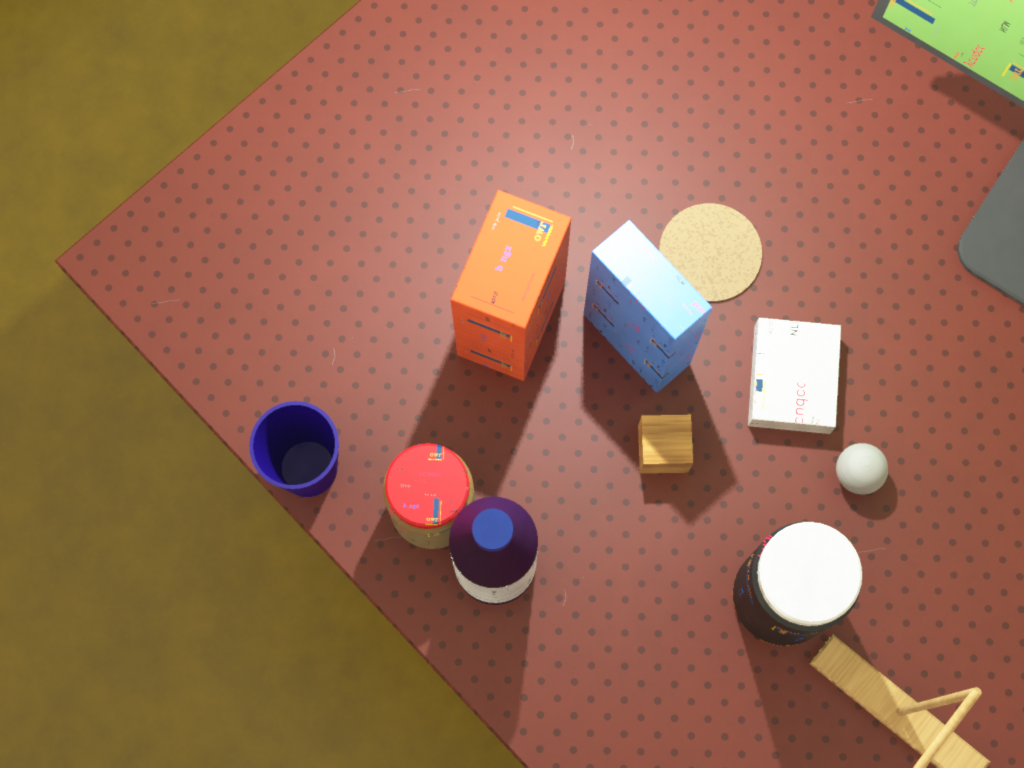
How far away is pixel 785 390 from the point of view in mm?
1429

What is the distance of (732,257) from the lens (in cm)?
148.3

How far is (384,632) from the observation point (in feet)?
7.113

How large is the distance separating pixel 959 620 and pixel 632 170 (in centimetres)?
47.8

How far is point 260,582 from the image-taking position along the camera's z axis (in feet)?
7.165

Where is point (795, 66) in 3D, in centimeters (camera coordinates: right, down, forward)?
(25.6, -28.7, 153.1)

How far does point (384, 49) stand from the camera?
5.039 ft

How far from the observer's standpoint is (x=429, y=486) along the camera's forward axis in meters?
1.331

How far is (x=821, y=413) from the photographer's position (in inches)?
56.05

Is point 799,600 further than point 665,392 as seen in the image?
No

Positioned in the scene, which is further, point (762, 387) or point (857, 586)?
point (762, 387)

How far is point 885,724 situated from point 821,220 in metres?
0.438

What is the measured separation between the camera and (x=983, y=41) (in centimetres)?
131.0

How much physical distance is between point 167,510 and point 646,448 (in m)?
0.985

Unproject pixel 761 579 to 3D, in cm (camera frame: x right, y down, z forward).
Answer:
(18.7, 14.7, 127.5)

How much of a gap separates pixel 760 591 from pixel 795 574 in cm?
3.1

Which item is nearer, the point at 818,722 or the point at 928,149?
the point at 818,722
